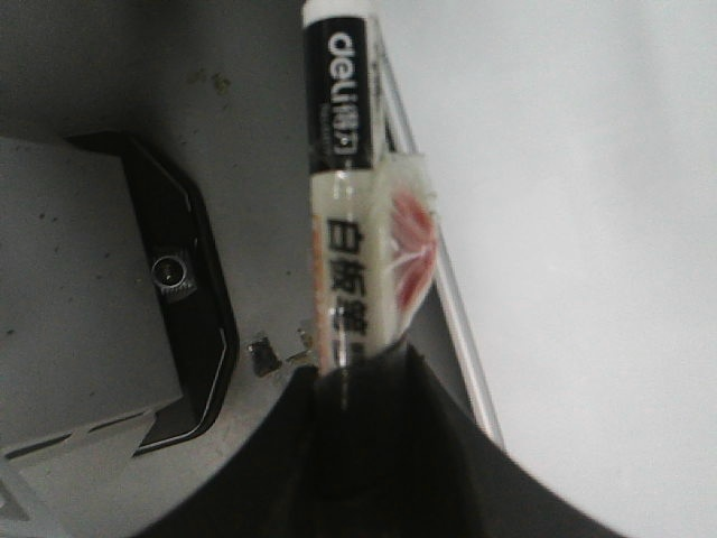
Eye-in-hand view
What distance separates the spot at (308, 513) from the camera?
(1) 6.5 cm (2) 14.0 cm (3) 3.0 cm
(1)
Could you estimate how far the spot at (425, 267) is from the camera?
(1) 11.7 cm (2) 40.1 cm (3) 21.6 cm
(1)
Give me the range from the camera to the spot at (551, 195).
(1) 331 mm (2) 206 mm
(1)
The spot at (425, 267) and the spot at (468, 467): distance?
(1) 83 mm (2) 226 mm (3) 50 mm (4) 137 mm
(3)
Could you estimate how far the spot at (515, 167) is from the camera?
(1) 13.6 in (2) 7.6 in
(1)
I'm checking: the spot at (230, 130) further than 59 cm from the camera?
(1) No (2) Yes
(2)
